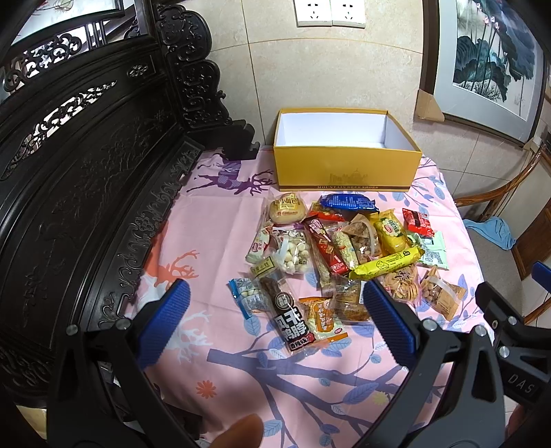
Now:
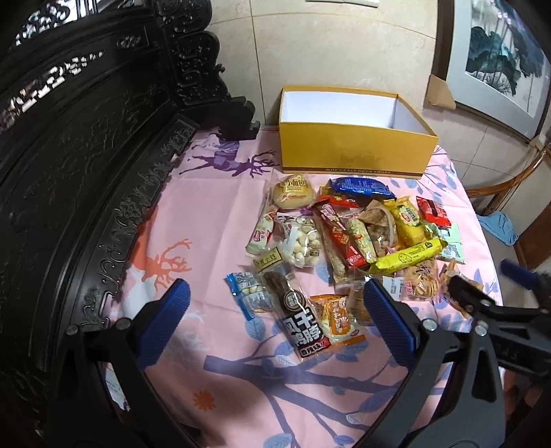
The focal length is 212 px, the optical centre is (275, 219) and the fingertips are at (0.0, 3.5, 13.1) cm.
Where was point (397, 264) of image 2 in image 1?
[374, 270]
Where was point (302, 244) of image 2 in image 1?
[292, 254]
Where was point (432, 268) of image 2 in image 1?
[411, 274]
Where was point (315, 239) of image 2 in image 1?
[304, 250]
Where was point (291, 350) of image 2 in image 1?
[282, 345]
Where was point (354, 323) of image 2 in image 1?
[337, 322]
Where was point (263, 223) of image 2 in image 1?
[260, 236]
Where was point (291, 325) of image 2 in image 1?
[281, 322]
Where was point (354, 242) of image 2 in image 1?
[339, 251]
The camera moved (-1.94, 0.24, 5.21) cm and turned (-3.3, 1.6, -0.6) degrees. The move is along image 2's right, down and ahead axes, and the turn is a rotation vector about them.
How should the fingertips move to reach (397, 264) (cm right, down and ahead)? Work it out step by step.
Same point in image 1: (374, 270)
Lens distortion: too large to triangulate
Estimated depth ≈ 23.5 cm
Right of the camera ≈ 15.7 cm
Down from the camera ≈ 5.8 cm
From the fingertips = (right, down, depth) − fingertips = (15.7, 5.8, 23.5) − (0.0, 3.5, 13.1) = (15.7, 2.3, 10.4) cm
Between the fingers? no
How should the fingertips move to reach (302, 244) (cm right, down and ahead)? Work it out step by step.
Same point in image 1: (292, 254)
Lens distortion: small
Without the rotation = (292, 254) rotated by (3.3, -1.6, 0.6) degrees = (286, 242)
Shift in x = 286 − 302 = -16 px
Pixels from centre = 286 − 275 = 11 px
Depth = (focal length × move right − pixels from centre × move ahead) ÷ shift = (212 × (-1.94) − 11 × 5.21) ÷ (-16) = (-411.28 − 57.31) ÷ (-16) = -468.59 ÷ (-16) = 29.3 cm
Right of the camera = (x − centre x) × depth ÷ focal length = (302 − 275) × 29.3 ÷ 212 = 3.7 cm
Down from the camera = (y − centre y) × depth ÷ focal length = (244 − 219) × 29.3 ÷ 212 = 3.5 cm
From the fingertips = (right, down, depth) − fingertips = (3.7, 3.5, 29.3) − (0.0, 3.5, 13.1) = (3.7, 0.0, 16.2) cm
Between the fingers? no
